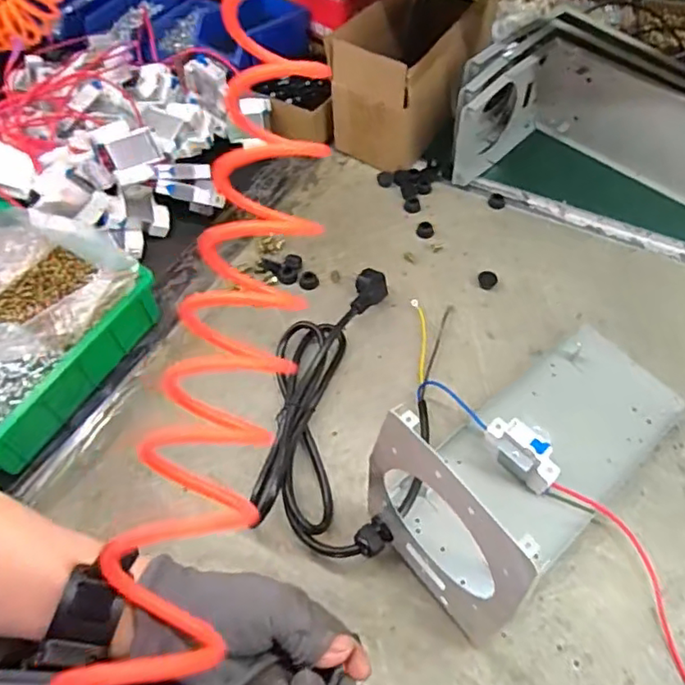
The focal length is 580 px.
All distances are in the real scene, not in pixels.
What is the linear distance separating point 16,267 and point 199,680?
0.50m

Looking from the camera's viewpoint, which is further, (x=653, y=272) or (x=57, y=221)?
(x=653, y=272)

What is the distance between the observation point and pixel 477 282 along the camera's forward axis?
0.75 metres

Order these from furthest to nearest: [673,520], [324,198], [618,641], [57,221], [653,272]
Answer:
[324,198]
[653,272]
[57,221]
[673,520]
[618,641]

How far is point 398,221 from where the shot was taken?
81.4 centimetres

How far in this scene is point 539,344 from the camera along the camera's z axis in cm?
69.8

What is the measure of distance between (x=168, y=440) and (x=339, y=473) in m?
0.30

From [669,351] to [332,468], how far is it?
0.43m

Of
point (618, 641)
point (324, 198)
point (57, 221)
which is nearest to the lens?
point (618, 641)

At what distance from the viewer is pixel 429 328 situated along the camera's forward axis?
2.345 ft

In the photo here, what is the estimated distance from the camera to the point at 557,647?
53.4cm

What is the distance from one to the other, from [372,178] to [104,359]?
44.4 cm

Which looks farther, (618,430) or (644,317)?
(644,317)

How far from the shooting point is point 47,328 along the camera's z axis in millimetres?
641

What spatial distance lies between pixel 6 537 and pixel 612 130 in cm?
88.4

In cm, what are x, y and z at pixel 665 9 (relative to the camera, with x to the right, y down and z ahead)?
(65.0, -67.1, 104.8)

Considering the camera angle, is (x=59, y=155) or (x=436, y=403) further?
(x=59, y=155)

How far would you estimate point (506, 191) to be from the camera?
834 mm

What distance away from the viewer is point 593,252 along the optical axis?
776 millimetres

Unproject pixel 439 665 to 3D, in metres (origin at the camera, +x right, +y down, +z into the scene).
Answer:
(0.087, 0.277, 0.528)

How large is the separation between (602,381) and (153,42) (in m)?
0.93

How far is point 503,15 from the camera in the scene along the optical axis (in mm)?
963

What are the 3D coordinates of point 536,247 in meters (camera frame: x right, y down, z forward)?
(0.272, -0.134, 0.781)
